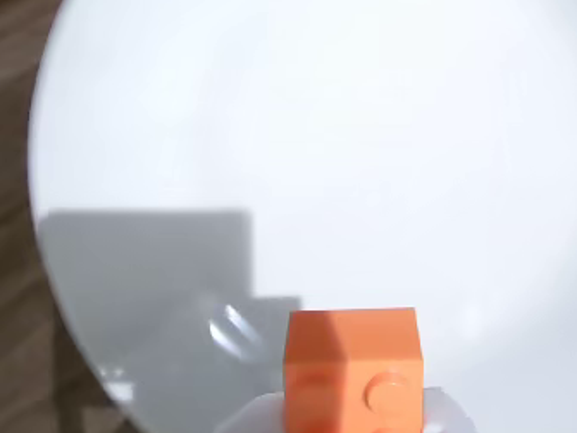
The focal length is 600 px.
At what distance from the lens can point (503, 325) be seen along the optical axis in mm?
150

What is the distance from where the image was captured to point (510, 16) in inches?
6.29

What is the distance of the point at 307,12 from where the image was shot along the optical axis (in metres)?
0.178

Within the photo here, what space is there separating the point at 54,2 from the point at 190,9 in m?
0.056

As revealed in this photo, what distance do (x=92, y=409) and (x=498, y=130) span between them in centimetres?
14.9

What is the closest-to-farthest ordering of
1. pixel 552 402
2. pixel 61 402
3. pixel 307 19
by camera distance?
pixel 552 402
pixel 307 19
pixel 61 402

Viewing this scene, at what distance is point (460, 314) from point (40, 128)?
0.430 feet

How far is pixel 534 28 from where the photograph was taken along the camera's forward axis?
15.7cm

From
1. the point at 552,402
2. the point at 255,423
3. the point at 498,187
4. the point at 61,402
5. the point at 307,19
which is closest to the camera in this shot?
the point at 255,423

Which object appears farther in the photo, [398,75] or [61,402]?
[61,402]

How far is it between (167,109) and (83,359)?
0.274 ft

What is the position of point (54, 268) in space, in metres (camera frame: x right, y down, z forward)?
(-0.064, 0.014, 0.170)

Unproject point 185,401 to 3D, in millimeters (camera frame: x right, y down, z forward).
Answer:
(-26, 47, 157)

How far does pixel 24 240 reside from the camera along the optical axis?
0.207 m

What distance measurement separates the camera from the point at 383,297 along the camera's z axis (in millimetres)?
163

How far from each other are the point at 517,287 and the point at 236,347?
7.5 centimetres

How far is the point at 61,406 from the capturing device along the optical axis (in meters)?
0.198

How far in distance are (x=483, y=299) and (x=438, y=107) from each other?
5.4 centimetres

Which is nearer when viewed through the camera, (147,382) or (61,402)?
(147,382)

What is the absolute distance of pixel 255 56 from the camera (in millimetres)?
181

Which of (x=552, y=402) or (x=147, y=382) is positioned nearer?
(x=552, y=402)

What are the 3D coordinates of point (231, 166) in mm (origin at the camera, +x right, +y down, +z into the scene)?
(-17, -15, 180)

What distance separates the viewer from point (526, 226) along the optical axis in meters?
0.154
